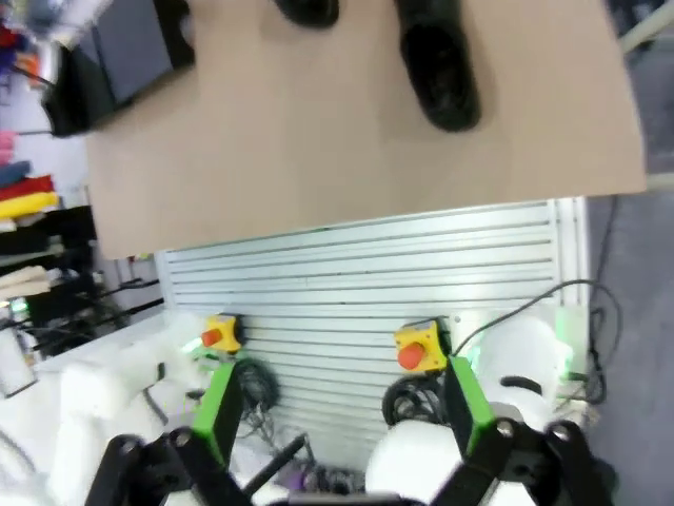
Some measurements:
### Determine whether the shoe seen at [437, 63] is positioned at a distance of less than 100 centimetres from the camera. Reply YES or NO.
YES

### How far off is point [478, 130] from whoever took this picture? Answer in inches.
About 17.2 inches.

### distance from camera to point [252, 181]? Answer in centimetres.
Close to 62.6 centimetres.

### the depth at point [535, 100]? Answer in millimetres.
Looks like 392 millimetres.

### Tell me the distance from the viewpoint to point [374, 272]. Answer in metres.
The depth is 0.707 metres.

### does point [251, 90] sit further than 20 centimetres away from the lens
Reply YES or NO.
YES

